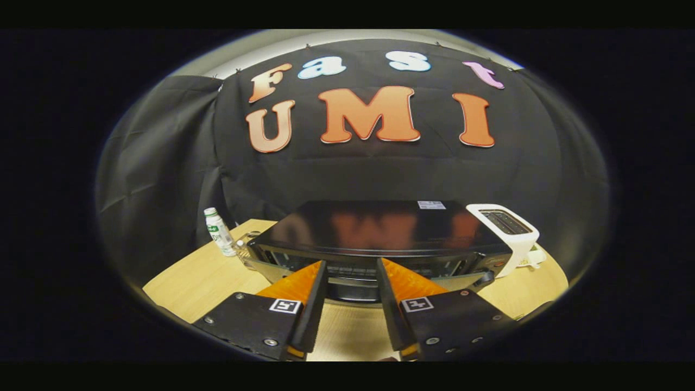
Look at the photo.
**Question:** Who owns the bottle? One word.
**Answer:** Unknown

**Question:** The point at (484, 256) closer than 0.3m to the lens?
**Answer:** Yes

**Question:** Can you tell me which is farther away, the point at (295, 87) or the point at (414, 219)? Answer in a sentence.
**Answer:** Between the point at (295, 87) and the point at (414, 219), the greater distance from the camera belongs to the point at (295, 87).

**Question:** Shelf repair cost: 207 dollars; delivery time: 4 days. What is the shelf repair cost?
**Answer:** The shelf repair costs 207 dollars.

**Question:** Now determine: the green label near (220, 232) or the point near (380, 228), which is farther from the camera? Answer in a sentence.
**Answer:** Of the green label near (220, 232) and the point near (380, 228), the one sitting further away is the green label.

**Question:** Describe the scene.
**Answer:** A two-fingered gripper with orange inner surfaces reaches toward a wide, glossy black box on a light wooden table. A small bottle stands to the left and a white object with a dark grille is to the right. Behind them, a black cloth backdrop carries large letters reading "Fast UMI".

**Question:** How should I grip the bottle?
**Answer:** Gently around its body, keeping it upright.

